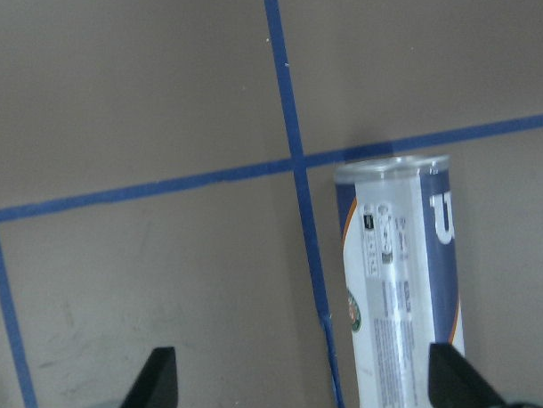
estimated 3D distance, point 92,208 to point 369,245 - 202 mm
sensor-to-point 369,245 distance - 256 mm
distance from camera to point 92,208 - 306 mm
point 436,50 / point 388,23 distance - 41 mm
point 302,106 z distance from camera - 307 mm
